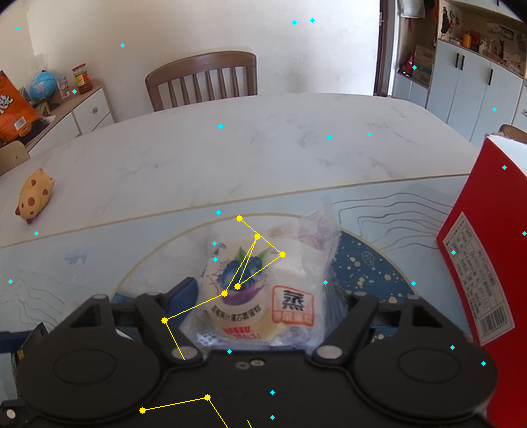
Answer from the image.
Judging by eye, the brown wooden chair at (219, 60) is 0.810m from the camera.
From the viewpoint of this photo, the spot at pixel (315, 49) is 0.859m away.
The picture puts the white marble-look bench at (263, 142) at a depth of 0.301m.
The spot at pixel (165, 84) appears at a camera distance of 0.818m.
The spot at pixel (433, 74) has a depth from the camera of 1.543m.
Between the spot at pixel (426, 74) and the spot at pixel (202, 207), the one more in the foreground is the spot at pixel (202, 207).
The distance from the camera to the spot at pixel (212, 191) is 0.241m.
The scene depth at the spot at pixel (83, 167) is 0.313m.
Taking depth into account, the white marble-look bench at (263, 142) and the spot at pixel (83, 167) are 0.287m apart.
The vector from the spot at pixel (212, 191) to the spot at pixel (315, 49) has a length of 1.015m.
